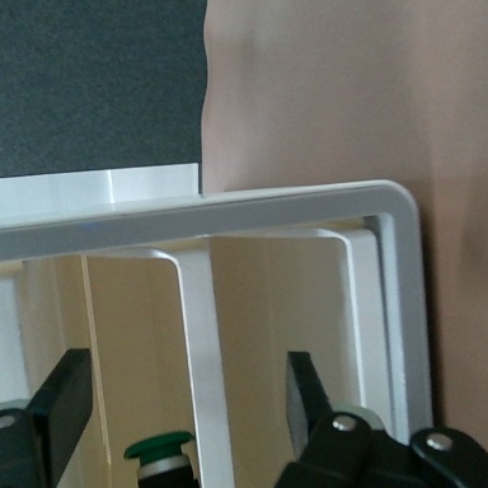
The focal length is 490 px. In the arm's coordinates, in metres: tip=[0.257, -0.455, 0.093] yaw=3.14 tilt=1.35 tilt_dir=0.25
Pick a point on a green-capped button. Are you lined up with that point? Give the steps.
Green-capped button: at (160, 446)
Spot straight below the gripper: (449, 342)
Gap right in the image ≈ -0.043 m
Gap up in the image ≈ -0.065 m
Image right, in the arm's axes = (cos(yaw), sin(yaw)) = (cos(3.14), sin(3.14)) = (-1.000, 0.002)
Image up, in the arm's axes = (-sin(yaw), cos(yaw)) = (-0.002, -1.000)
Move = gap right × image right + gap up × image up = -0.043 × (-1.000, 0.002) + (-0.065) × (-0.002, -1.000) = (0.043, 0.065) m
Goal = tip + move = (0.257, -0.455) + (0.043, 0.065) = (0.300, -0.390) m
Length of the move = √(0.043² + 0.065²) = 0.078 m
Lined up (within 0.02 m)? 0.078 ≥ 0.02, so no
